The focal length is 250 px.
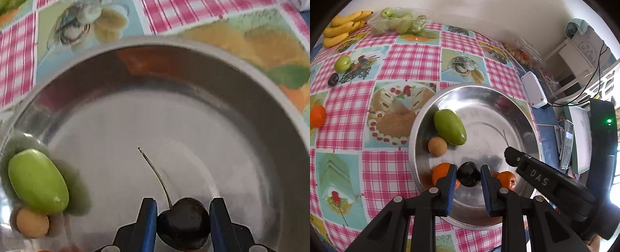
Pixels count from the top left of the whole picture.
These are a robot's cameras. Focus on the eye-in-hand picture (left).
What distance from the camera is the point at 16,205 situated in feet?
0.559

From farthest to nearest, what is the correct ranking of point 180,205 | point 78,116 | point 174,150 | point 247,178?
point 78,116 → point 174,150 → point 247,178 → point 180,205

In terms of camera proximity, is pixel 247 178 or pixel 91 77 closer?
pixel 247 178

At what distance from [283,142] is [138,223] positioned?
0.094 m

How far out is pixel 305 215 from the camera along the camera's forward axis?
112 mm

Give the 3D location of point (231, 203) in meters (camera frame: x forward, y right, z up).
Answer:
(0.146, 0.048, -0.050)

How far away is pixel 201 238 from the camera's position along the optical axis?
118 mm

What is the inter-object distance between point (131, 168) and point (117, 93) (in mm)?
59

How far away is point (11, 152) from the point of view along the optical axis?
17.2cm

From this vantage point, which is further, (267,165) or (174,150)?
(174,150)

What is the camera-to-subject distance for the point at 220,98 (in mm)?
161

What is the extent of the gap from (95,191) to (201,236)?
8.7 cm

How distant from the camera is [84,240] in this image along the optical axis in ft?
0.528

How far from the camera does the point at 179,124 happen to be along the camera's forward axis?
0.172 meters

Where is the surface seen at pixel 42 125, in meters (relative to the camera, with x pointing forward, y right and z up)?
(0.184, -0.091, 0.002)

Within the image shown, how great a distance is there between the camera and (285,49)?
0.175 metres
